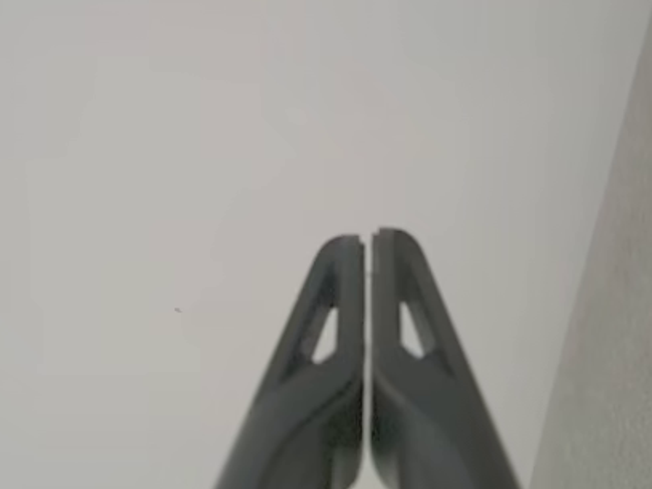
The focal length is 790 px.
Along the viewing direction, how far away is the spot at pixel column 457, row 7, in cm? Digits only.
53.9
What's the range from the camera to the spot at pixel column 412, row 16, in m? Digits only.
0.541
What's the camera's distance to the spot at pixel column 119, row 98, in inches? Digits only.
22.5
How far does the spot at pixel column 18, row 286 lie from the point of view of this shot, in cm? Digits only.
66.6
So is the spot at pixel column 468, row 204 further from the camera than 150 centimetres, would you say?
no
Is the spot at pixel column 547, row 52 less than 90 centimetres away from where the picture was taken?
yes
